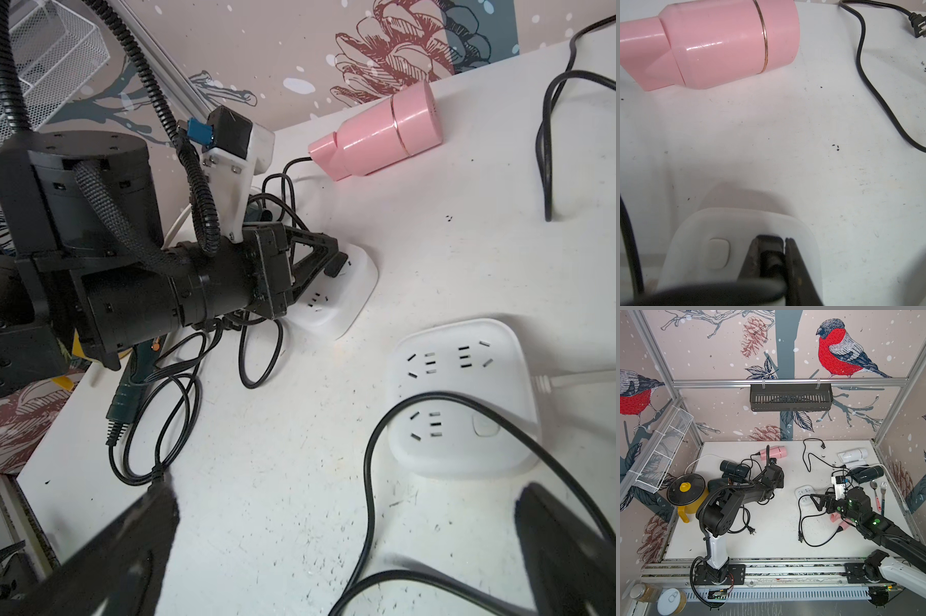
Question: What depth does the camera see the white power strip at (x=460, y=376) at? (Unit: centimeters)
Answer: 23.9 cm

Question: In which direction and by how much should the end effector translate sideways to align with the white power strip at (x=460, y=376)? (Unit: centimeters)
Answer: 7.7 cm right

